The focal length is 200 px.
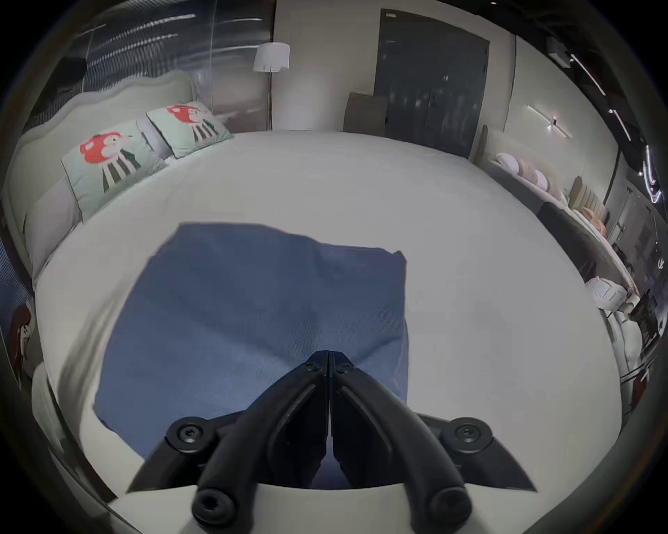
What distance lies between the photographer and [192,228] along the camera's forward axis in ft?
0.746

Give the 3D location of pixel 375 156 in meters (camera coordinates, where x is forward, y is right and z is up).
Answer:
(0.553, 0.130, 0.352)

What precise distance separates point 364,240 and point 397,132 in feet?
8.824

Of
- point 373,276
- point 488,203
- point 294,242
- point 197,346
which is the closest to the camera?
point 197,346

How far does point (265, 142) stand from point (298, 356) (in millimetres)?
875

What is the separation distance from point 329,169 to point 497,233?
0.373 meters

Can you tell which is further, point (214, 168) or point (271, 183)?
point (214, 168)

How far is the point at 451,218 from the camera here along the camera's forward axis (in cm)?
29.3

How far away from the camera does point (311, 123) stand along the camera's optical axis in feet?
7.022

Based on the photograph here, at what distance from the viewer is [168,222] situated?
240 mm

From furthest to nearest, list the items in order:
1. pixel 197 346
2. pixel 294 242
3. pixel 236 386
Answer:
1. pixel 294 242
2. pixel 197 346
3. pixel 236 386

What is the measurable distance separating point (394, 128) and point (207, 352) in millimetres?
2853

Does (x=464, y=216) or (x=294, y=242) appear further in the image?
(x=464, y=216)

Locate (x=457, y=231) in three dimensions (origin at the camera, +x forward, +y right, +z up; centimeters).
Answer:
(26.5, 19.2, 5.8)

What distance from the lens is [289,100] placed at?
75.55 inches

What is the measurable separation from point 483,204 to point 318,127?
99.75 inches

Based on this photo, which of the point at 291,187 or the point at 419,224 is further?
the point at 291,187

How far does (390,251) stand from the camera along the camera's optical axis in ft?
0.707

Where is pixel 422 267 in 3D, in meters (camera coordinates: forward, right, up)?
(0.203, 0.097, 0.001)

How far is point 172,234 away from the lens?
0.719ft

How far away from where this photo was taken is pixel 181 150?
0.637 metres

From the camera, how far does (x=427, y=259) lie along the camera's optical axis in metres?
0.212

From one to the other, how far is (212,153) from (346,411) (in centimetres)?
91.8
